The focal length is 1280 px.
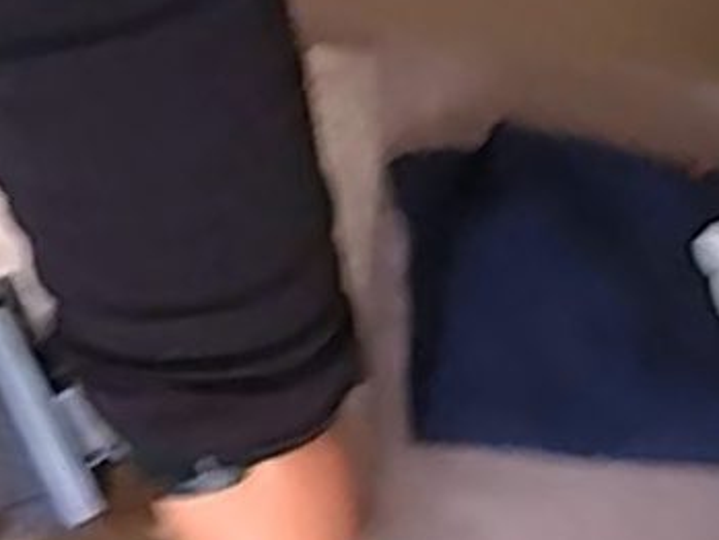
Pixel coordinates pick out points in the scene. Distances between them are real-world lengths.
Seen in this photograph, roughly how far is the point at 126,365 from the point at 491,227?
0.235m

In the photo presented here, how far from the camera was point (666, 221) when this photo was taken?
0.556m

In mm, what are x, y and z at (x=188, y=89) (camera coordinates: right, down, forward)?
(-38, -40, 284)

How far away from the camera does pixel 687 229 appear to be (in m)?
0.557

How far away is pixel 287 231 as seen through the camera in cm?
30.3

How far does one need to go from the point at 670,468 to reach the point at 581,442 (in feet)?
0.143

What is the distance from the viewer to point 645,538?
52.7 centimetres

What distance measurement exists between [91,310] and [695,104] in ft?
1.309

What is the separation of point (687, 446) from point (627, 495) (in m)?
0.032

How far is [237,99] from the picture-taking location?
0.287 meters

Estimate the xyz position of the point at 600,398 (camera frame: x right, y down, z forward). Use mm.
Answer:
(94, 51, 515)

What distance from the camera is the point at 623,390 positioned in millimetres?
517

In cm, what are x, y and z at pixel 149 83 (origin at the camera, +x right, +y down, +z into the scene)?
(-4.6, -4.1, 28.2)

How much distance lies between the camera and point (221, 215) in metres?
0.297

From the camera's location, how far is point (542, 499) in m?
0.531

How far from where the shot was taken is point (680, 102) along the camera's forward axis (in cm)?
63.4
